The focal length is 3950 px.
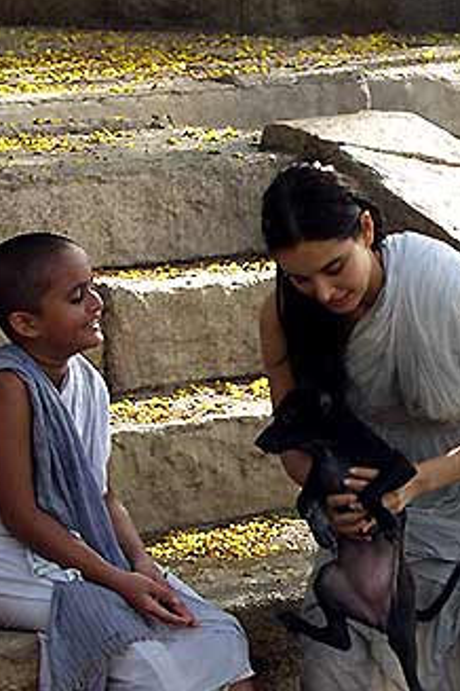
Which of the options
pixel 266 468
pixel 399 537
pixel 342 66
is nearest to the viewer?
pixel 399 537

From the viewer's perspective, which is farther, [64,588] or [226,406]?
[226,406]

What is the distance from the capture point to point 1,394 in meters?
8.19

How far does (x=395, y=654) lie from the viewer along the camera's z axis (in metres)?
8.08

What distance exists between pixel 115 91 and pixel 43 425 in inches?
164

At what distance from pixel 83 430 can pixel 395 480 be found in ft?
2.81

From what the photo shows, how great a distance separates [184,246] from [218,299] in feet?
1.48

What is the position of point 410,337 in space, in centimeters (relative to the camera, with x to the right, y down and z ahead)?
(37, -2, 800)

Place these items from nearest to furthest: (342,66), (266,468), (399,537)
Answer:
(399,537) → (266,468) → (342,66)

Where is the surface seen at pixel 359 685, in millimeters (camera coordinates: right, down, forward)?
(270, 706, 8209)

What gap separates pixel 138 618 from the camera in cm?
796

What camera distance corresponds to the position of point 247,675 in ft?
26.4

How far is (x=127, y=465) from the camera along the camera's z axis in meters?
9.50

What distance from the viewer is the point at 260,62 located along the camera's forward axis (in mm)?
13148

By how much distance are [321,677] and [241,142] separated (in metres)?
3.22

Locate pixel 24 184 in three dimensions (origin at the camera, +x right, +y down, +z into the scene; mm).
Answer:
(-532, -414, 10210)

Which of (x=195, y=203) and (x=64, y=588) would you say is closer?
(x=64, y=588)

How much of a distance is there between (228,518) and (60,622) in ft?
5.95

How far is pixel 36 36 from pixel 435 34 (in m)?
1.56

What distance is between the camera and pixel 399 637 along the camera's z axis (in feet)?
26.0

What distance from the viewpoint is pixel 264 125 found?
11602 mm

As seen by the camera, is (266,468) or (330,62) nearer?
(266,468)

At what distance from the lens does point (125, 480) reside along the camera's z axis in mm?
9493
